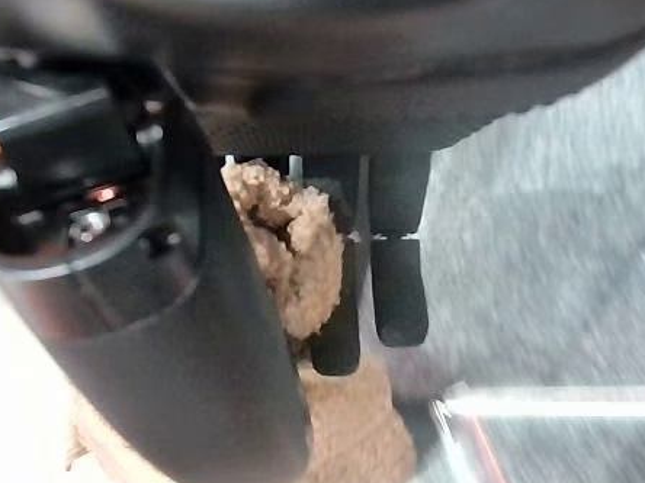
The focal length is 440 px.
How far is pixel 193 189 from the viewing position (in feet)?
0.195

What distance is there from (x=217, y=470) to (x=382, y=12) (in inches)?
3.20

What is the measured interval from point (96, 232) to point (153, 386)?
0.026m

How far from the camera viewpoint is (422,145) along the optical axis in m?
0.089

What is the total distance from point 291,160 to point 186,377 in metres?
0.071

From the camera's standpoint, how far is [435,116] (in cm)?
6.5

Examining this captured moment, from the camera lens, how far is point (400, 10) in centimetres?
4.9

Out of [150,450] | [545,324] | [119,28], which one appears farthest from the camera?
[545,324]

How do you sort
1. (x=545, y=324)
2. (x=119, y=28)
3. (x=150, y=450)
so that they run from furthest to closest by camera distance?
(x=545, y=324), (x=150, y=450), (x=119, y=28)

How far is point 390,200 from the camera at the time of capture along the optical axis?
13.3 cm

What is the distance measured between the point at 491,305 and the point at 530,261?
0.236ft

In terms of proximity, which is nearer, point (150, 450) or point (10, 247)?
point (10, 247)

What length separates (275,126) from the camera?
72 millimetres

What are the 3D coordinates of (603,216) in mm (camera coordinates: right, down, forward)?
(316, -26, 526)

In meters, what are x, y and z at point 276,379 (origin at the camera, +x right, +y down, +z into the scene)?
(-0.009, 0.026, 0.081)

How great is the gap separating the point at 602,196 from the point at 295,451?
0.549 metres

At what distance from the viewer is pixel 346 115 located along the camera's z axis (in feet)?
0.214

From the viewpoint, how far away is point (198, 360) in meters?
0.064

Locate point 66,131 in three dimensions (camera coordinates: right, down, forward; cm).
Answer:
(-3.1, -1.3, 5.2)

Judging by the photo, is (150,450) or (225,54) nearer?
(225,54)

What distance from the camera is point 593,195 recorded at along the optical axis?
1.745 ft

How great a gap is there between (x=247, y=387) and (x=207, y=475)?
0.024m

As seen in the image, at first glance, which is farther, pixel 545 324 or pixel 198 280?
pixel 545 324
